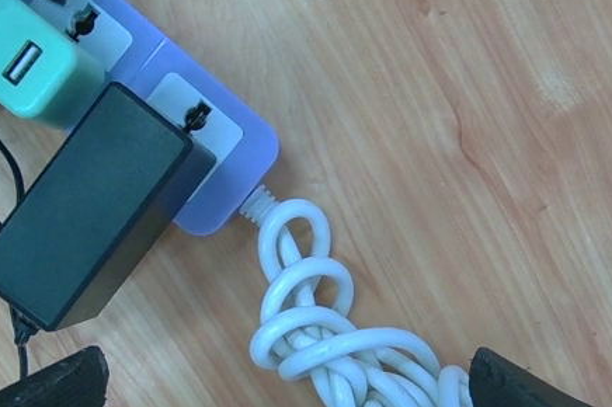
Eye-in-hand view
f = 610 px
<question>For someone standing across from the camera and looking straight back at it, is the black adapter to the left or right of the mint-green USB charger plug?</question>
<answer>left</answer>
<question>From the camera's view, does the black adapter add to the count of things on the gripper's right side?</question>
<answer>no</answer>
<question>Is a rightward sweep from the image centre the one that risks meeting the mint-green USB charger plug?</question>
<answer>no</answer>
